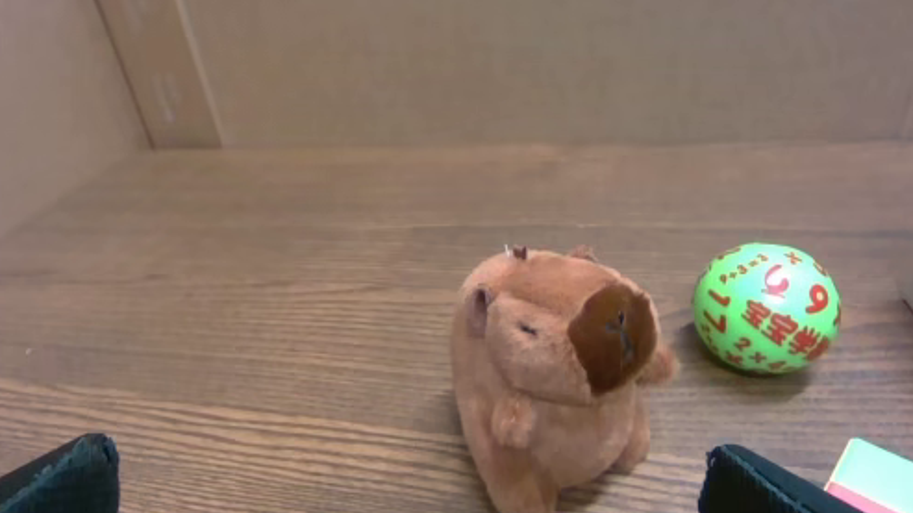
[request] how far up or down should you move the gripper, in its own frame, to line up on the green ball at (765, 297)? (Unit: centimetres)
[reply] You'd move 6.8 cm down.
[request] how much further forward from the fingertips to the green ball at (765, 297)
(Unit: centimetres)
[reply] Something like 17.1 cm.
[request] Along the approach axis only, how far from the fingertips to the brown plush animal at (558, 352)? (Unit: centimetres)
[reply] Roughly 10.4 cm.
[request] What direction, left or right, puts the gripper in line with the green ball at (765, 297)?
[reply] Right, I think.
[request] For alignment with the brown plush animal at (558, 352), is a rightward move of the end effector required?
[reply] yes
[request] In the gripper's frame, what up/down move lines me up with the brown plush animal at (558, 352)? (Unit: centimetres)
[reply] Move the gripper 5.2 cm down.
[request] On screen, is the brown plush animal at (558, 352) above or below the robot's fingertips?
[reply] In the picture, the brown plush animal at (558, 352) is above the robot's fingertips.
